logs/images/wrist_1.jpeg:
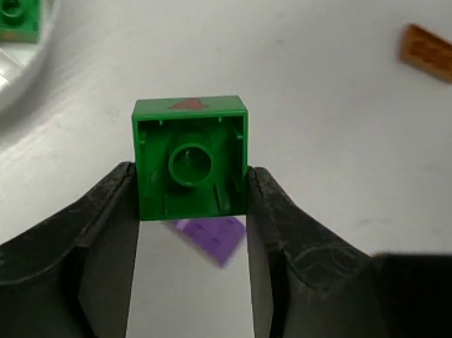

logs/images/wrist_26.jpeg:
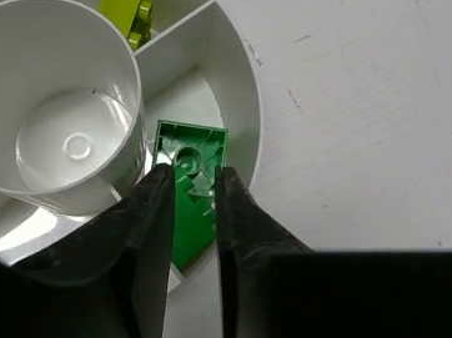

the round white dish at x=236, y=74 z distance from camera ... 20.7 centimetres
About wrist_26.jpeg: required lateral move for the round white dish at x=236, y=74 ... Right
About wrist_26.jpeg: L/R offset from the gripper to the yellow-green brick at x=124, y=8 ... 3.1 centimetres left
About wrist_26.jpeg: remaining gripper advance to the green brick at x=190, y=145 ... 4.9 centimetres
